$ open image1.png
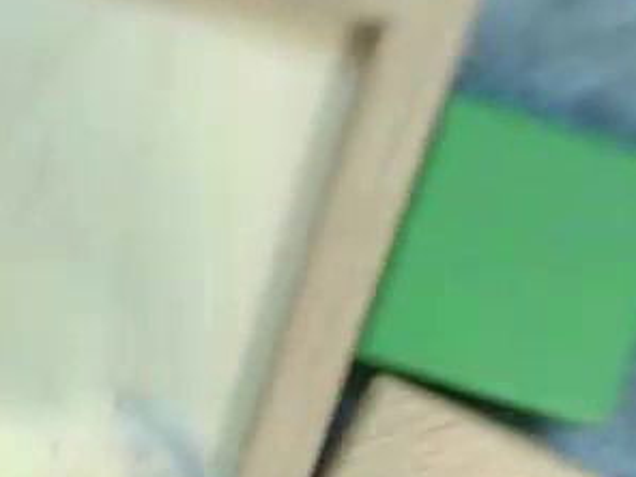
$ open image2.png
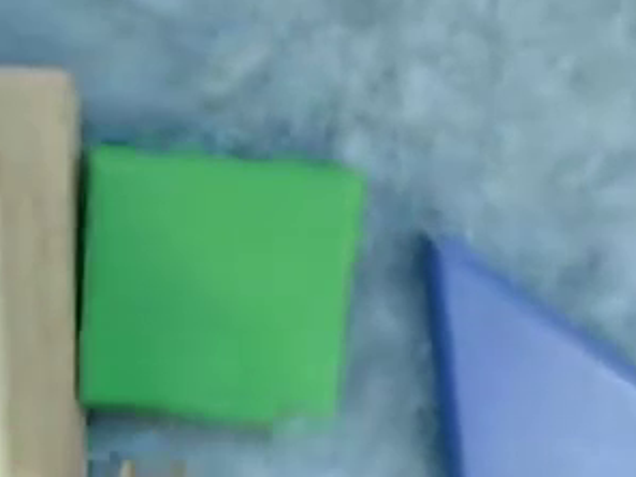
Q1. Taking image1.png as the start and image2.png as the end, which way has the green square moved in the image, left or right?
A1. Left

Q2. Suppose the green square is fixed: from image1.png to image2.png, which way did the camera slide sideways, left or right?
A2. Right

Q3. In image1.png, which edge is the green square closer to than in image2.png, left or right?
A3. Right

